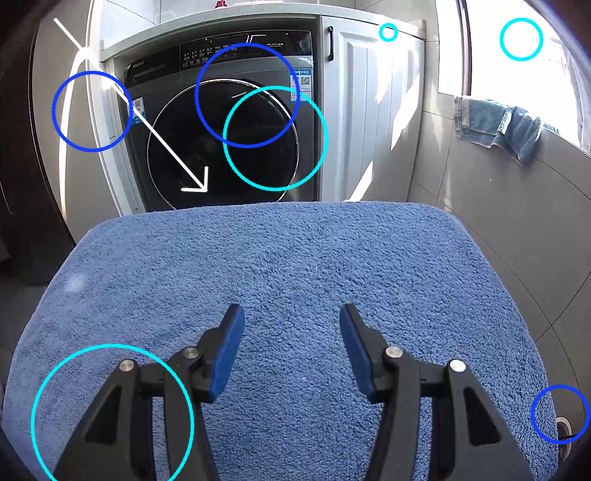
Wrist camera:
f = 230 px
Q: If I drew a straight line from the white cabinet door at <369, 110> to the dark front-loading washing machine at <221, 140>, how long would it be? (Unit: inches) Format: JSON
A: {"answer_in": 19.5}
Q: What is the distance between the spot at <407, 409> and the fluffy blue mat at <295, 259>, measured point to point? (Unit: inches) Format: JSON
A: {"answer_in": 6.8}
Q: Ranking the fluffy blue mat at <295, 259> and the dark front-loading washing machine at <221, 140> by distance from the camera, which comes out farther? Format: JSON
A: {"answer": "dark front-loading washing machine"}
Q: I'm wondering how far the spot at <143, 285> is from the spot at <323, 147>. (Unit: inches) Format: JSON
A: {"answer_in": 27.0}
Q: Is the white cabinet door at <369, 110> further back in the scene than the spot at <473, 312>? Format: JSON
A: {"answer": true}
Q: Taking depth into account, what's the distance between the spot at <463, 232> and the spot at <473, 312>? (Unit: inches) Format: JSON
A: {"answer_in": 5.3}
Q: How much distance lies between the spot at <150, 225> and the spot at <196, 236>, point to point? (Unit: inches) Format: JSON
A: {"answer_in": 3.7}
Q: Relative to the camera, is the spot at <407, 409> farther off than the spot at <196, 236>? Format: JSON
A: {"answer": false}
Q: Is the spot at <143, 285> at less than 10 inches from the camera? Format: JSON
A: {"answer": true}
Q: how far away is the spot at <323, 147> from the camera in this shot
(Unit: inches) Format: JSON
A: {"answer_in": 27.6}
